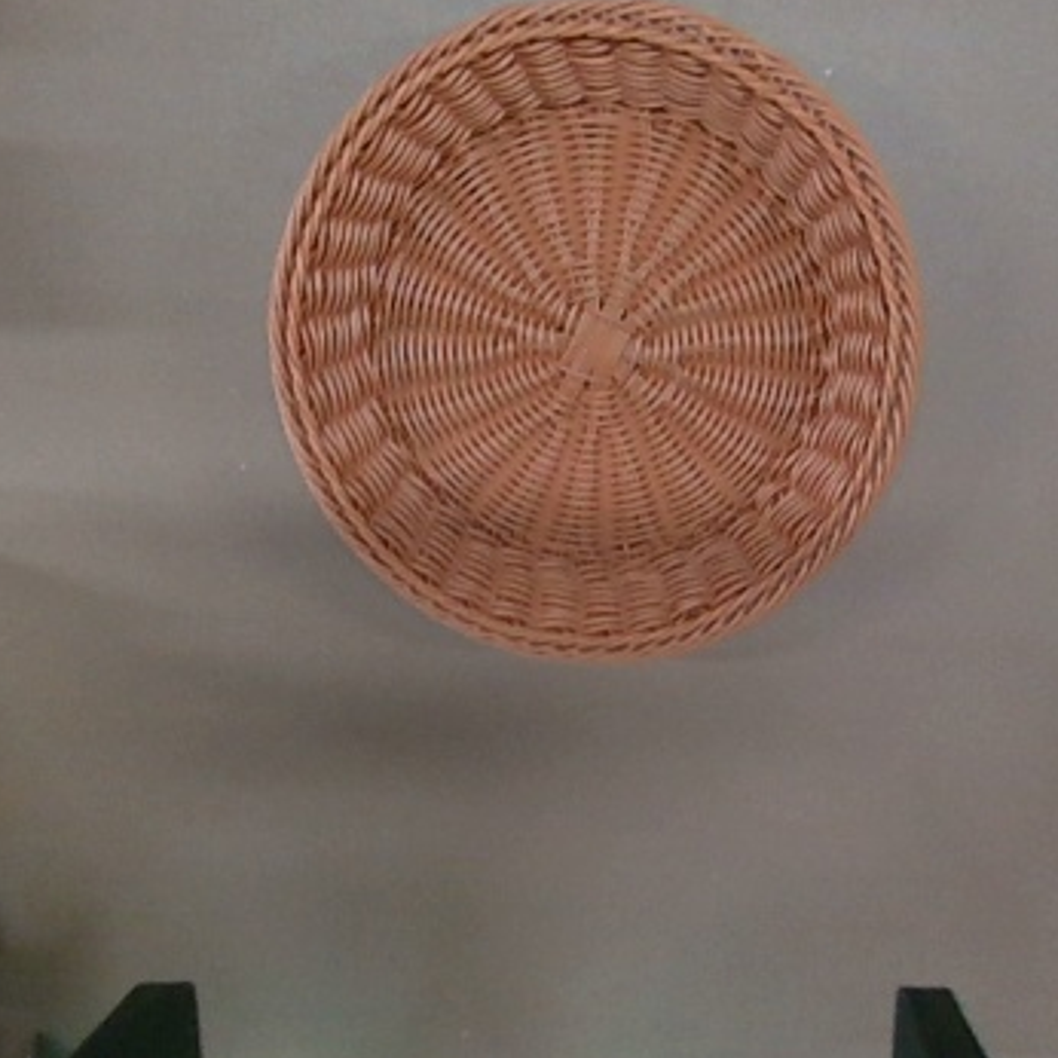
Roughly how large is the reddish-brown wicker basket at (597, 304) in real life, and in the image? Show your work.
Actual size ≈ 28.8 cm
Edge pixels: (594, 1), (594, 655)
Size in pixels = 655 − 1 = 654 px
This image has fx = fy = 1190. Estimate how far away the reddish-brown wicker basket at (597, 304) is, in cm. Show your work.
Depth = focal length × actual size / size in pixels = 1190 × 28.8 / 654 = 52.4 cm
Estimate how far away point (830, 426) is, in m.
0.57
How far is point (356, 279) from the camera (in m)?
0.55
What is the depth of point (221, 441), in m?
0.60
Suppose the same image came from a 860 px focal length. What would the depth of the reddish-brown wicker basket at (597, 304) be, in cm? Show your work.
Depth = focal length × actual size / size in pixels = 860 × 28.8 / 654 = 37.9 cm
